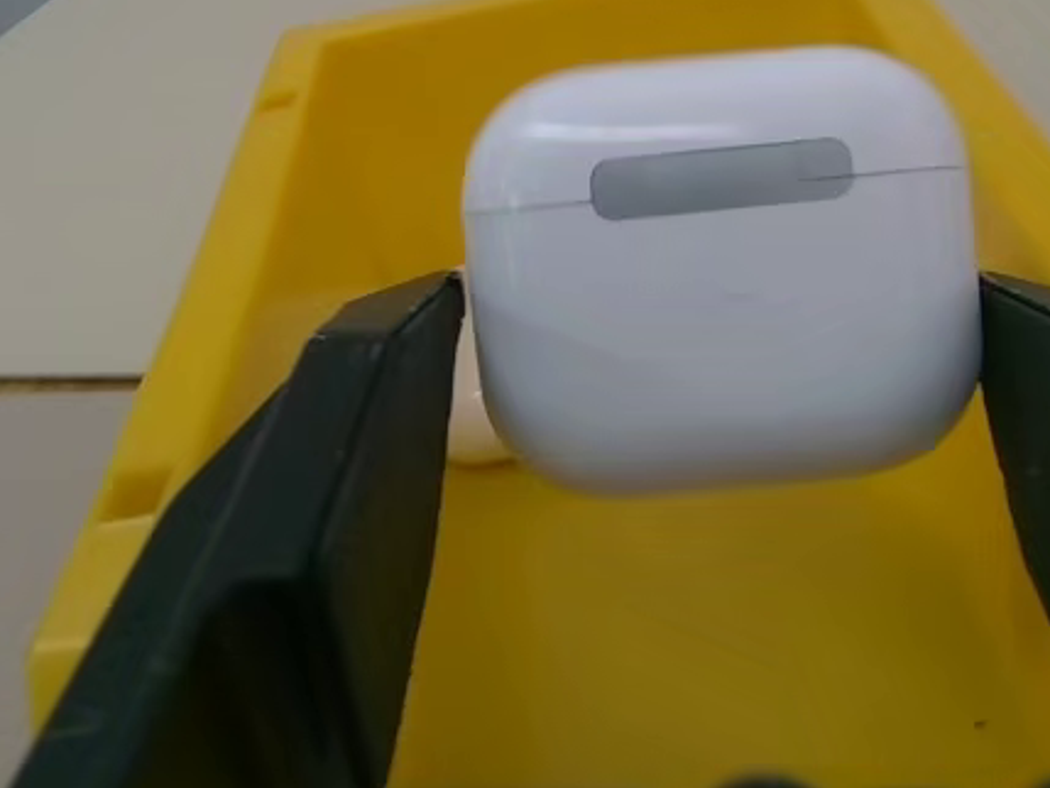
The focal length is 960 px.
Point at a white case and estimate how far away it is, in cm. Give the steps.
Pixel: (720, 270)
Edge pixels: (469, 293), (976, 248)
Size in pixels = √((976 − 469)² + (293 − 248)²) = 509 px
True size ≈ 4.9 cm
Distance = focal length × true size ÷ size in pixels = 960 × 4.9 ÷ 509 = 9.2 cm
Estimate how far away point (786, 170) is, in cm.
9.0
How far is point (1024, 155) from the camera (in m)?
0.124
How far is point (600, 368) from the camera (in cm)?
8.9
